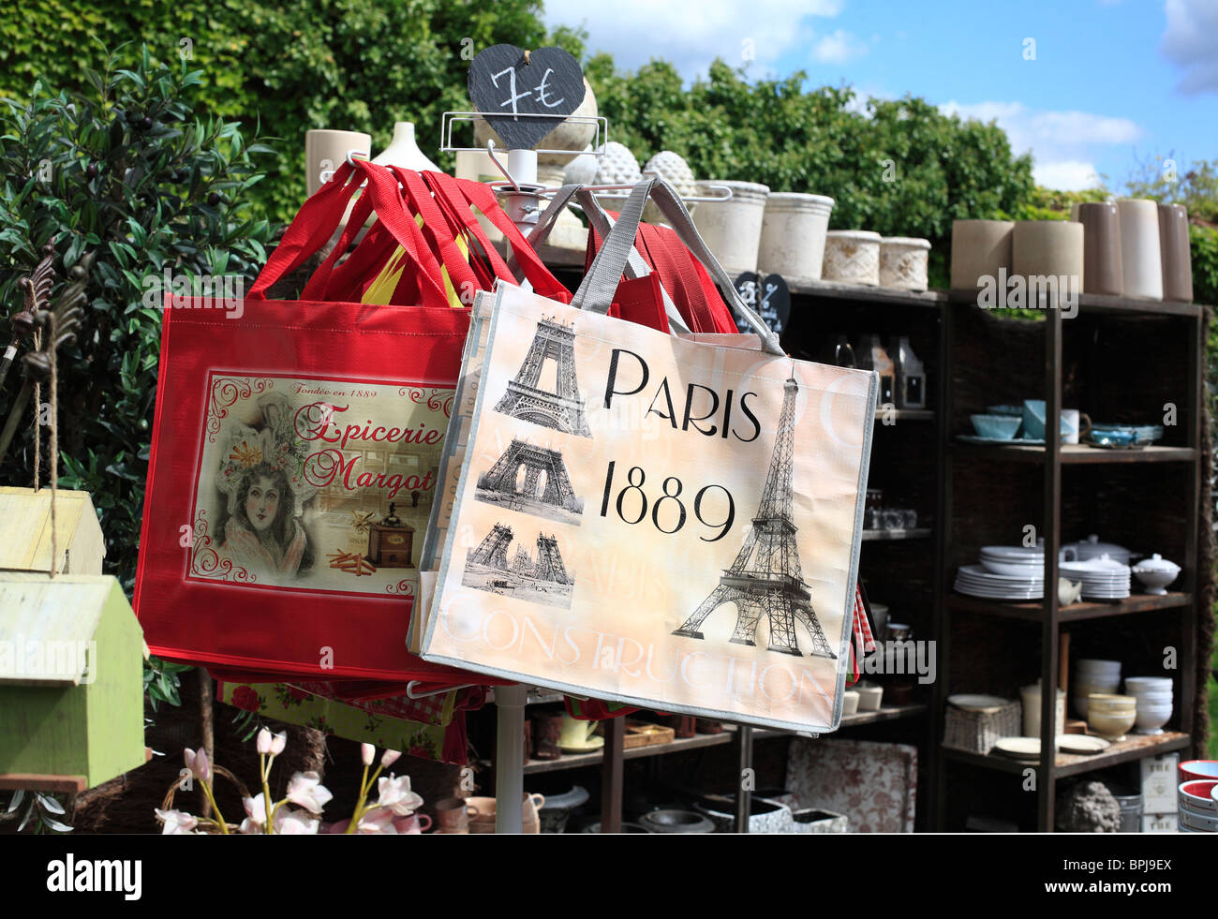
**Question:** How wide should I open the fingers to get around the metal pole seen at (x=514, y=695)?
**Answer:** about 0.1 ft

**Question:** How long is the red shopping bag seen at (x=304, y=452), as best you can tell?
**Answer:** about 1.7 ft

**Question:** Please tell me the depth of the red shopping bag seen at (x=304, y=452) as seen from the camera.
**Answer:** about 5.9 ft

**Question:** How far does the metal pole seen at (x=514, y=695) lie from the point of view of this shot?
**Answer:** about 6.7 ft

